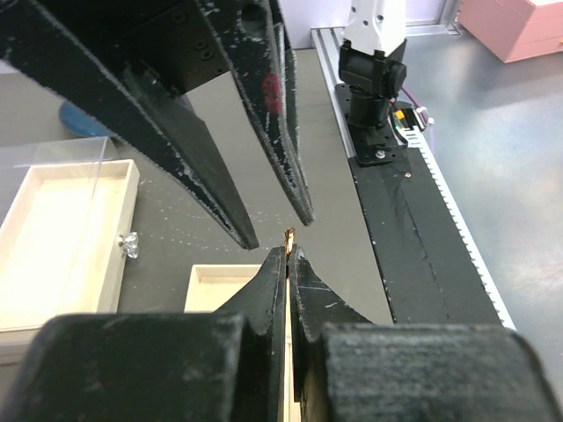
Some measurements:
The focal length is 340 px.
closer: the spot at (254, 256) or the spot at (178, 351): the spot at (178, 351)
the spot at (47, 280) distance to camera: 37.5 cm
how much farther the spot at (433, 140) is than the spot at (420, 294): 14.9 cm
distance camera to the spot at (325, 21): 74.6 cm
